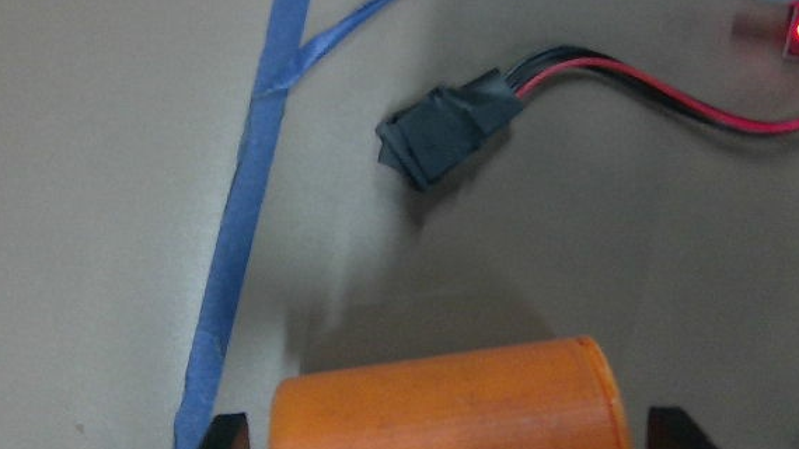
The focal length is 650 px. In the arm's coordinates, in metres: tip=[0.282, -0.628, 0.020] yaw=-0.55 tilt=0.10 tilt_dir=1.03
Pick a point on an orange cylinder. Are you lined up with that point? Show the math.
Orange cylinder: pixel (452, 428)
Going straight down, the gripper lands at: (442, 425)
Error right in the image ≈ 0.001 m
Error up in the image ≈ 0.006 m
Image right, in the arm's axes = (cos(yaw), sin(yaw)) = (cos(-0.55), sin(-0.55)) = (0.853, -0.523)
Image up, in the arm's axes = (-sin(yaw), cos(yaw)) = (0.523, 0.853)
Move = error right · image right + error up · image up = 0.001 · (0.853, -0.523) + 0.006 · (0.523, 0.853) = (0.004, 0.005) m
Goal = tip + move = (0.282, -0.628) + (0.004, 0.005) = (0.286, -0.623) m
Length of the move = √(0.004² + 0.005²) = 0.006 m
Lined up (within 0.02 m)? 0.006 < 0.02, so yes
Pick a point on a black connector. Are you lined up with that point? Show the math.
Black connector: pixel (445, 133)
Going straight down, the gripper lands at: (442, 425)
Error right in the image ≈ 0.002 m
Error up in the image ≈ 0.073 m
Image right, in the arm's axes = (cos(yaw), sin(yaw)) = (cos(-0.55), sin(-0.55)) = (0.853, -0.523)
Image up, in the arm's axes = (-sin(yaw), cos(yaw)) = (0.523, 0.853)
Move = error right · image right + error up · image up = 0.002 · (0.853, -0.523) + 0.073 · (0.523, 0.853) = (0.040, 0.061) m
Goal = tip + move = (0.282, -0.628) + (0.040, 0.061) = (0.322, -0.567) m
Length of the move = √(0.040² + 0.061²) = 0.073 m
Lined up (within 0.02 m)? 0.073 ≥ 0.02, so no
